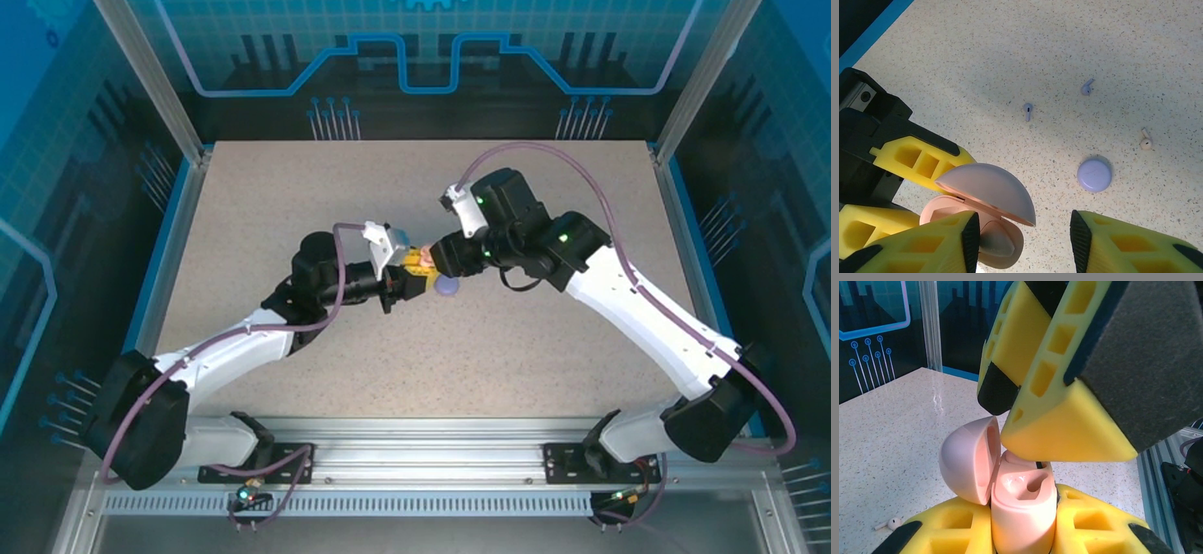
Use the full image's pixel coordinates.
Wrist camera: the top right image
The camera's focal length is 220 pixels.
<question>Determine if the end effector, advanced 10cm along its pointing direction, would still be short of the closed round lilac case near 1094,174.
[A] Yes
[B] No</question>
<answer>A</answer>
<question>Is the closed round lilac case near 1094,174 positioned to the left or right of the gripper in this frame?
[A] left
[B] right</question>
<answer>B</answer>
